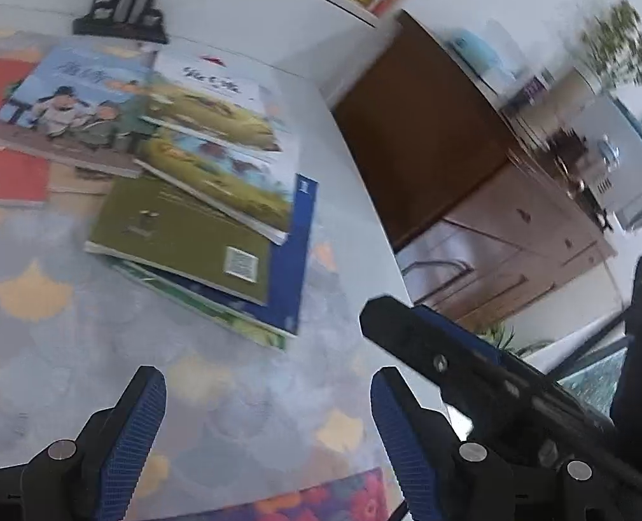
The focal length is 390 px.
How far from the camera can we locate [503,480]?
0.067 meters

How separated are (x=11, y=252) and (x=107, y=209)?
0.090 meters

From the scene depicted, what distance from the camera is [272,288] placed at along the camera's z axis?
0.362 meters

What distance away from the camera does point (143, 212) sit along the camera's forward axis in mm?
308

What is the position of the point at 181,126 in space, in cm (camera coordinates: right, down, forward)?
(-14.4, -14.4, 37.7)

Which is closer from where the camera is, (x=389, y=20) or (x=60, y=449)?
(x=60, y=449)

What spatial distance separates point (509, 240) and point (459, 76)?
1.192 feet

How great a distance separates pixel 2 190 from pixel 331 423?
35.9 centimetres

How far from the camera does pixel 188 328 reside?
299 millimetres

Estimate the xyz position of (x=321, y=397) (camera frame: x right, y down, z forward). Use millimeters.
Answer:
(3, 127, 347)

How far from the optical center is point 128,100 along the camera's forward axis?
37.1 centimetres

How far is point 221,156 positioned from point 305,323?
197 mm

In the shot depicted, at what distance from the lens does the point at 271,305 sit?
351mm

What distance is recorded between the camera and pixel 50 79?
31.9cm

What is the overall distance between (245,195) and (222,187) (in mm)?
26

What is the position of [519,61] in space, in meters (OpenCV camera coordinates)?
(0.414, -0.396, 0.642)

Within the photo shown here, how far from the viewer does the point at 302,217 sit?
441mm

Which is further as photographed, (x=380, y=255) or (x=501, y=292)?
(x=501, y=292)

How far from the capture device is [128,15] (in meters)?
0.445

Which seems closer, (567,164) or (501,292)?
(567,164)

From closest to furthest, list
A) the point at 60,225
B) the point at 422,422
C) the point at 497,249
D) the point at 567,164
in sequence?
the point at 422,422, the point at 60,225, the point at 497,249, the point at 567,164

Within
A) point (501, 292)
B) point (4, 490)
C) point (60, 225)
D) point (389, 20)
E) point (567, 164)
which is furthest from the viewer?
point (501, 292)

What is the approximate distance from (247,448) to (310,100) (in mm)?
588
